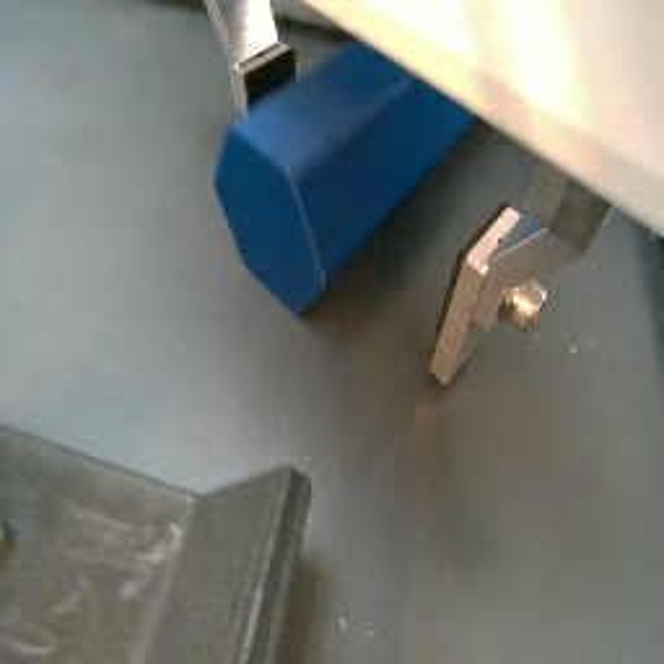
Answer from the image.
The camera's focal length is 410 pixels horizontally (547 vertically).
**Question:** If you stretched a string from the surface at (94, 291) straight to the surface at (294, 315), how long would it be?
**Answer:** My estimate is 72 mm.

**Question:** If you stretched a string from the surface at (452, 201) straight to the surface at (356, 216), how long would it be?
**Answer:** My estimate is 65 mm.

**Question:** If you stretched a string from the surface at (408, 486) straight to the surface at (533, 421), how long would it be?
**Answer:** My estimate is 45 mm.

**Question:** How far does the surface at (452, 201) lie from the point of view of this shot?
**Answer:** Depth: 175 mm.

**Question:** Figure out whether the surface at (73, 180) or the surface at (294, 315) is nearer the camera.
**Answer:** Should be the surface at (294, 315).

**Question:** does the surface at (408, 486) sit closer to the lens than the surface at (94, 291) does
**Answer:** Yes.

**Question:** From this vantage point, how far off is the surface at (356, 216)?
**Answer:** The camera is 130 mm from the surface at (356, 216).

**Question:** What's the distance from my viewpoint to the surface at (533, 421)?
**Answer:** 128 mm.

